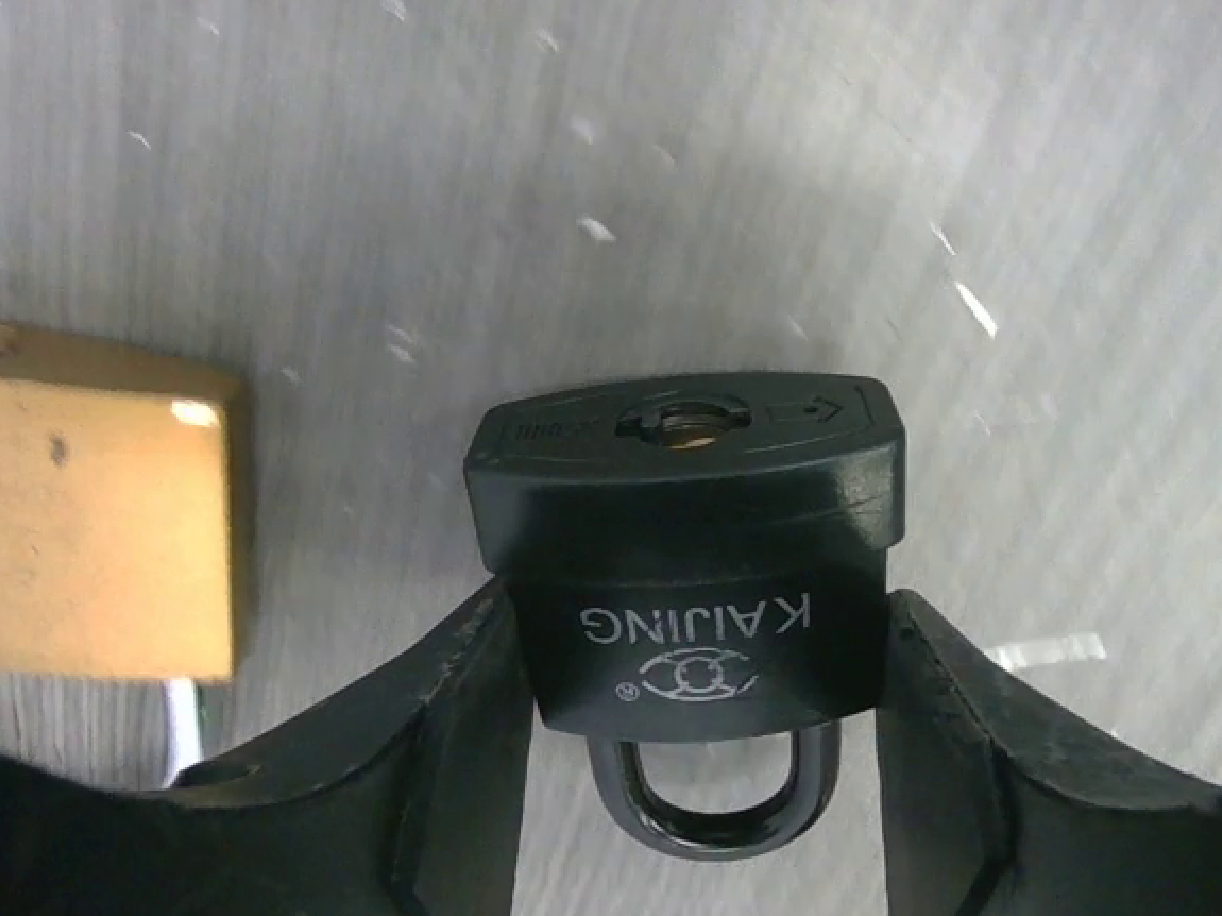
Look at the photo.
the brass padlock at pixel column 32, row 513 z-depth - 0.126 metres
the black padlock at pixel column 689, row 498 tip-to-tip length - 0.078 metres
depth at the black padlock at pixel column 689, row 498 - 0.115 metres
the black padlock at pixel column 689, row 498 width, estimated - 0.051 metres
